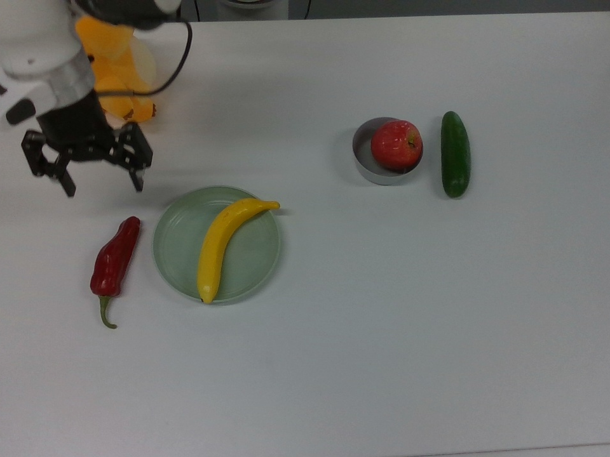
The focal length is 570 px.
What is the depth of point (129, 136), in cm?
68.6
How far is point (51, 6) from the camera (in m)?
0.55
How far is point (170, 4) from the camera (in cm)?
58.8
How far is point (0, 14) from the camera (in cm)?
52.9
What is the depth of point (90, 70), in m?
0.62
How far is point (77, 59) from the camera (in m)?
0.60
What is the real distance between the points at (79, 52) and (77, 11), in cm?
5.4
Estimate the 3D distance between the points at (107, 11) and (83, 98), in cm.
10.3
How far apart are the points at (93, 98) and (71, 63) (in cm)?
6.6
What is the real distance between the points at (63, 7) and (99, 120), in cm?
13.7
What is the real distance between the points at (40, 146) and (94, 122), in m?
0.10
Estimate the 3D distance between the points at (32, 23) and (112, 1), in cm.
7.9
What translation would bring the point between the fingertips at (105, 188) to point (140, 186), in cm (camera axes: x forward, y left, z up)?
-0.9, -5.0, 0.2
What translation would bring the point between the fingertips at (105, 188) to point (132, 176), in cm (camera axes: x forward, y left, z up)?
-3.0, -4.5, 1.4
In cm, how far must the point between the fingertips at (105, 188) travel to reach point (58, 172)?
6.6
